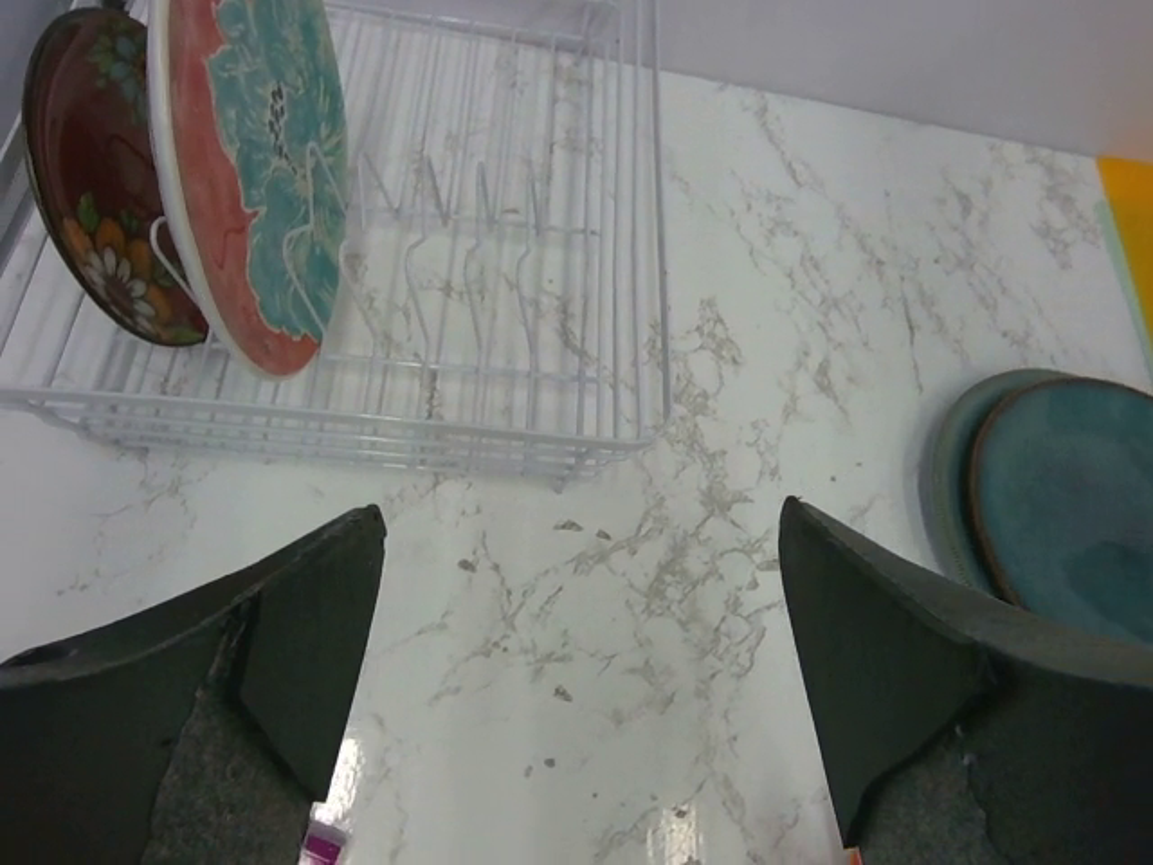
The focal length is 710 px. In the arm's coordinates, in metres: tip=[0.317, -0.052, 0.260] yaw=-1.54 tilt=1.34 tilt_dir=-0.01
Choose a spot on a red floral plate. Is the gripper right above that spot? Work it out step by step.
Red floral plate: at (85, 94)
Going straight down, the gripper lands at: (502, 679)
Offset right in the image ≈ -0.214 m
Offset up in the image ≈ 0.235 m
Image right, in the arm's axes = (cos(yaw), sin(yaw)) = (cos(-1.54), sin(-1.54)) = (0.031, -1.000)
Image up, in the arm's axes = (-sin(yaw), cos(yaw)) = (1.000, 0.031)
Move = offset right * image right + offset up * image up = -0.214 * (0.031, -1.000) + 0.235 * (1.000, 0.031) = (0.228, 0.221) m
Target = tip + move = (0.317, -0.052) + (0.228, 0.221) = (0.545, 0.169) m
Length of the move = sqrt(0.228^2 + 0.221^2) = 0.318 m
Lined up (within 0.02 m)? 0.318 >= 0.02, so no
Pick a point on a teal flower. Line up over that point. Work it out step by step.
Teal flower: at (278, 100)
Going straight down, the gripper lands at: (502, 679)
Offset right in the image ≈ -0.139 m
Offset up in the image ≈ 0.269 m
Image right, in the arm's axes = (cos(yaw), sin(yaw)) = (cos(-1.54), sin(-1.54)) = (0.031, -1.000)
Image up, in the arm's axes = (-sin(yaw), cos(yaw)) = (1.000, 0.031)
Move = offset right * image right + offset up * image up = -0.139 * (0.031, -1.000) + 0.269 * (1.000, 0.031) = (0.265, 0.147) m
Target = tip + move = (0.317, -0.052) + (0.265, 0.147) = (0.582, 0.095) m
Length of the move = sqrt(0.265^2 + 0.147^2) = 0.303 m
Lined up already (within 0.02 m)? 0.303 >= 0.02, so no
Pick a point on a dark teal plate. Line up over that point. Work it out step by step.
Dark teal plate: at (1063, 451)
Going straight down, the gripper lands at: (502, 679)
Offset right in the image ≈ 0.363 m
Offset up in the image ≈ 0.148 m
Image right, in the arm's axes = (cos(yaw), sin(yaw)) = (cos(-1.54), sin(-1.54)) = (0.031, -1.000)
Image up, in the arm's axes = (-sin(yaw), cos(yaw)) = (1.000, 0.031)
Move = offset right * image right + offset up * image up = 0.363 * (0.031, -1.000) + 0.148 * (1.000, 0.031) = (0.159, -0.358) m
Target = tip + move = (0.317, -0.052) + (0.159, -0.358) = (0.476, -0.410) m
Length of the move = sqrt(0.159^2 + (-0.358)^2) = 0.392 m
Lined up already (within 0.02 m)? 0.392 >= 0.02, so no
